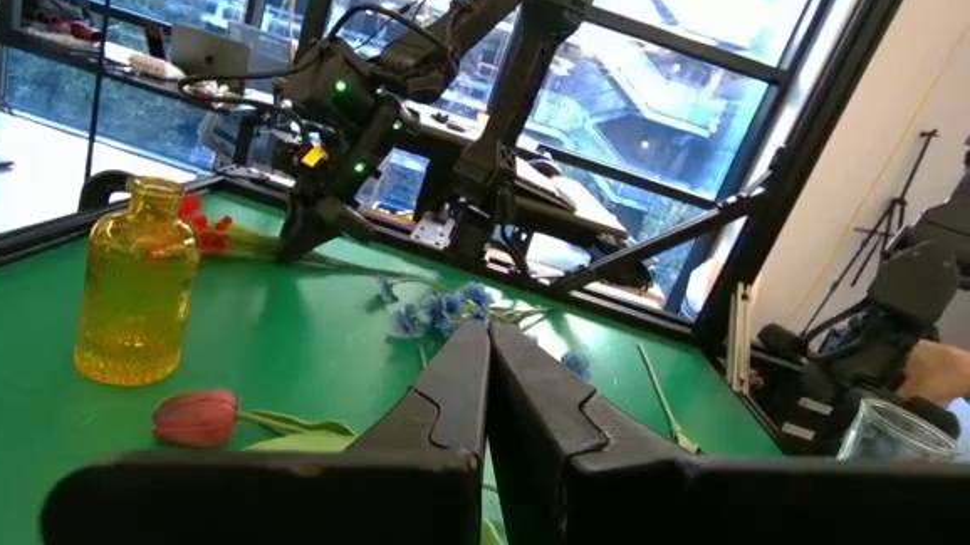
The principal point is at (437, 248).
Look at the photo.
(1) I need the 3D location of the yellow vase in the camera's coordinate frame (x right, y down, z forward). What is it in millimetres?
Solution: (-177, -5, 326)
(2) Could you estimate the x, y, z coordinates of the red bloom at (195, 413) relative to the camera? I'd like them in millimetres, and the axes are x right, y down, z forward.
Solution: (-143, 96, 319)
